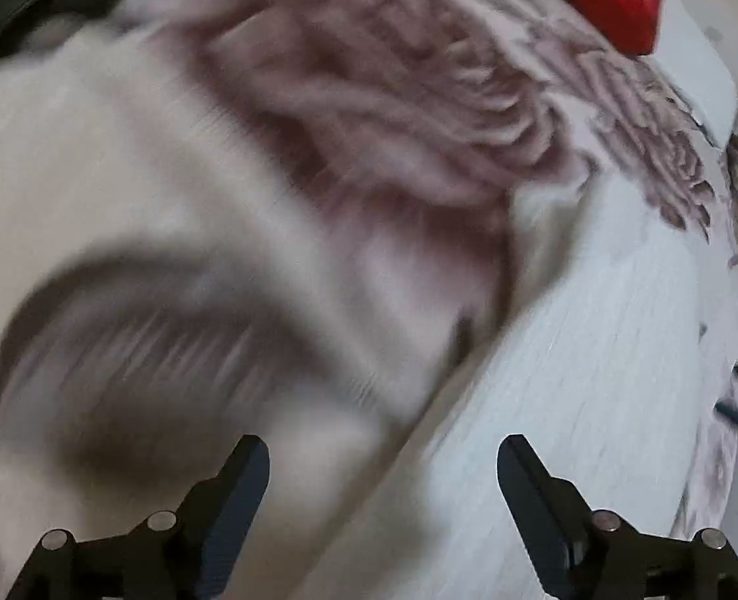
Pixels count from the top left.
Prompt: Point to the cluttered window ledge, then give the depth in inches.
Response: I'd need a view that shows the cluttered window ledge, and this one doesn't.

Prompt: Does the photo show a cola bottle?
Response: no

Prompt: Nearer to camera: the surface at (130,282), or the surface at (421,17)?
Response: The surface at (130,282) sits closer.

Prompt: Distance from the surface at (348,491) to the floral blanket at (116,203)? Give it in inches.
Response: About 8 inches.

